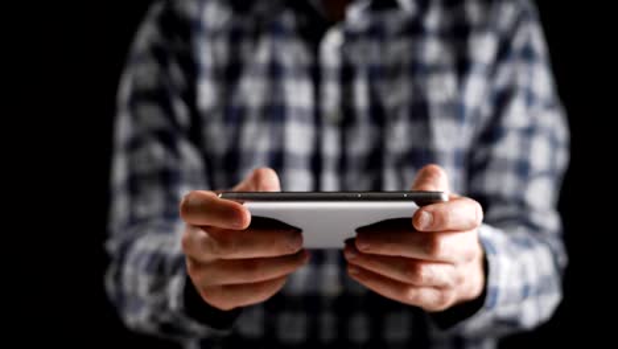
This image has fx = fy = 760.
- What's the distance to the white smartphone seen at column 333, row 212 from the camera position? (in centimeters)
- 50.6 cm from the camera.
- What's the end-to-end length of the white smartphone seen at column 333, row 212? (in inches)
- Somewhere around 6.0 in.
